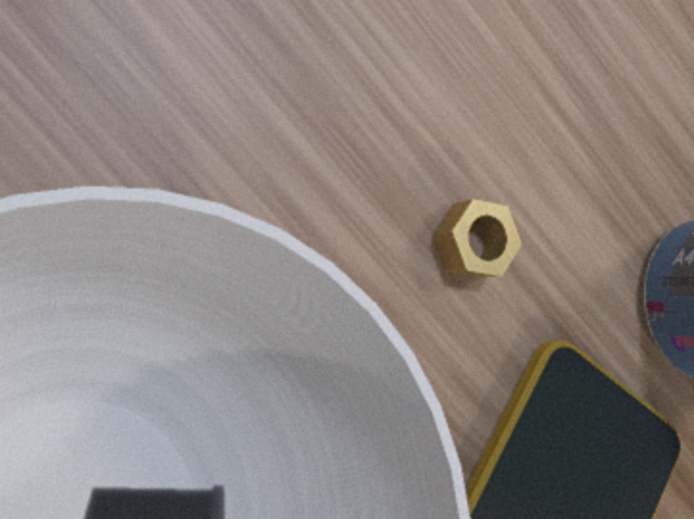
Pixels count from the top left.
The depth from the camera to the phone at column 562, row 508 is 33.2cm.
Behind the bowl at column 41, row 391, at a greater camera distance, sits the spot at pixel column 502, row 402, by 7.7cm.
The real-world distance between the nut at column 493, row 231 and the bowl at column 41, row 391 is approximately 16.9cm.
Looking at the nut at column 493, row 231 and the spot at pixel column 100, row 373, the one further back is the nut at column 493, row 231.
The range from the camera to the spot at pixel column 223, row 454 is 27.8cm.
